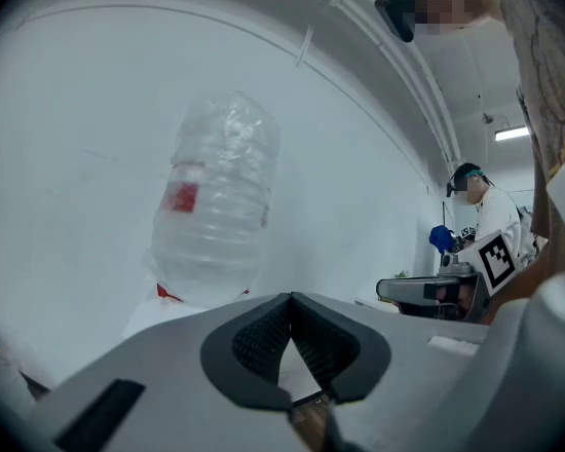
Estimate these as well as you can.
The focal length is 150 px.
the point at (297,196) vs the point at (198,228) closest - The point at (198,228).
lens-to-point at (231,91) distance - 274 millimeters.
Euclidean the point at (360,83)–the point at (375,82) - 468 millimeters.
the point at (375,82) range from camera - 1178 millimeters.
